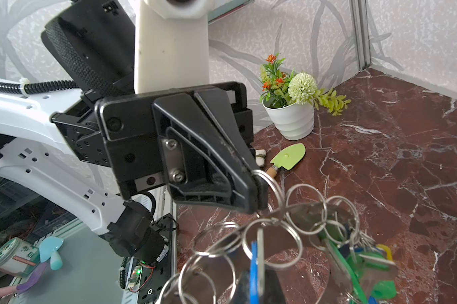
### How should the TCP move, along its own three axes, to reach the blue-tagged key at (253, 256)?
right by 0.0cm, up by 1.7cm, back by 0.4cm

